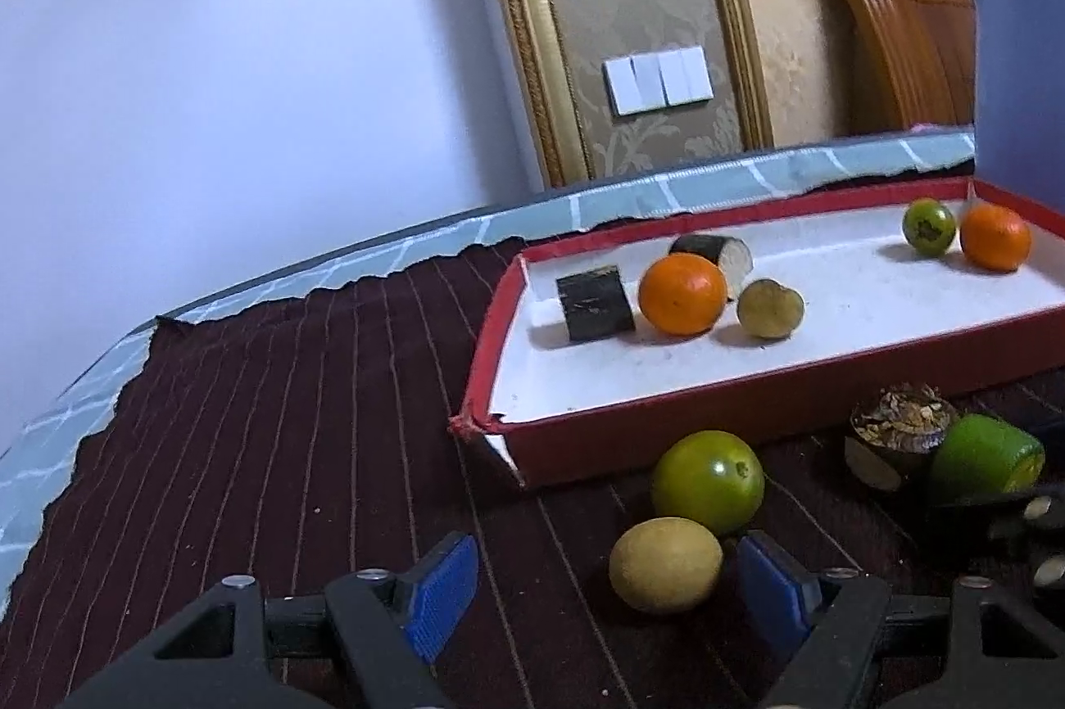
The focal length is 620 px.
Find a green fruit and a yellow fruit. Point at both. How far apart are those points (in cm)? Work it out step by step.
Green fruit: pixel (707, 480), depth ≈ 17.4 cm
Yellow fruit: pixel (666, 562), depth ≈ 15.7 cm
Offset across the image ≈ 2.3 cm
Depth offset = 17.4 − 15.7 = 1.7 cm
Distance = √(offset across the image² + depth offset²) = √(2.3² + 1.7²) = 2.9 cm
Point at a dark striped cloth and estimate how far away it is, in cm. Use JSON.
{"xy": [279, 440], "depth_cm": 30.0}
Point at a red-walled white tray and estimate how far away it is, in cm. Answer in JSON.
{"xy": [867, 281], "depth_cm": 31.4}
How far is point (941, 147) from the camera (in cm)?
55.8
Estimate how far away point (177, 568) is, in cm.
21.7
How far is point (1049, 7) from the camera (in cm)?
28.1
